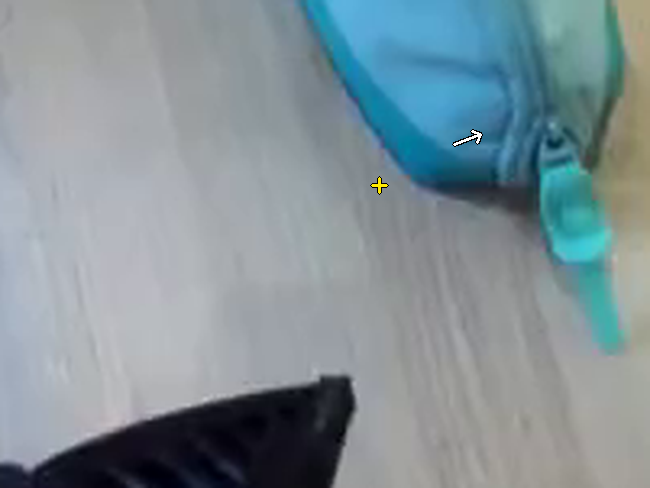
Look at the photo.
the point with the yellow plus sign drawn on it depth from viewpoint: 378 millimeters
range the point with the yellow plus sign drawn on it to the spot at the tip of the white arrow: 50 millimeters
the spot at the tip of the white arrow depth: 337 millimeters
